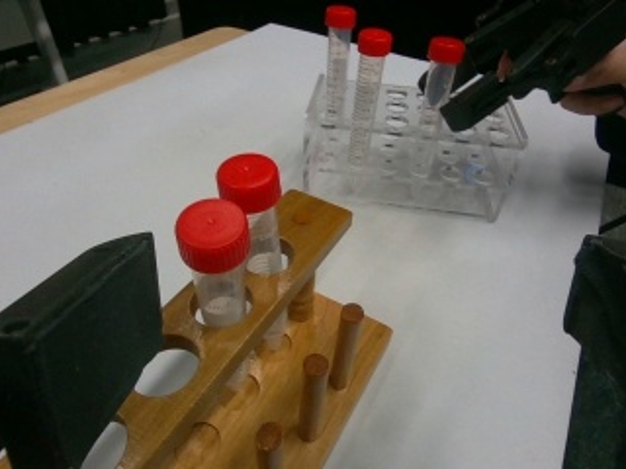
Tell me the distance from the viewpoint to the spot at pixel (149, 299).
It's about 8.4 centimetres away.
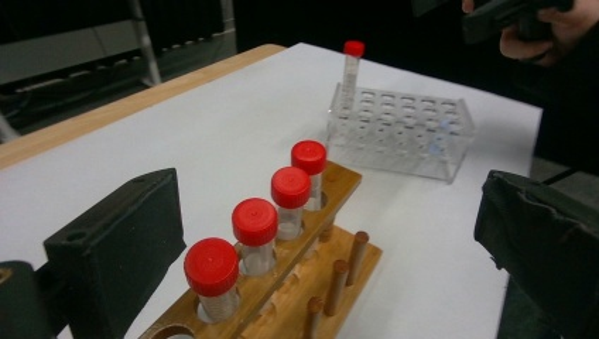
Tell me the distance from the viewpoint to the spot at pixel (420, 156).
It's about 34.9 centimetres away.
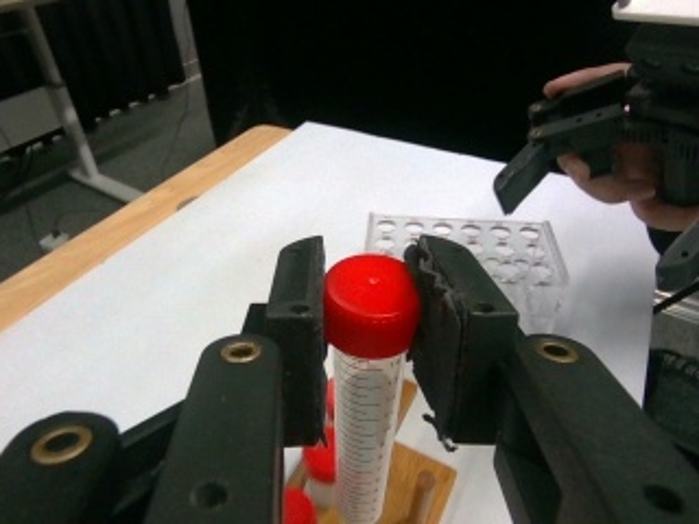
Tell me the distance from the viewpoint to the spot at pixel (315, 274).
It's about 8.9 centimetres away.
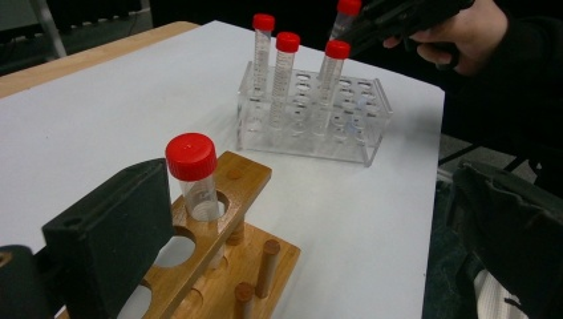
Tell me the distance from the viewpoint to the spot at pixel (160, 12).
It's about 142.0 centimetres away.
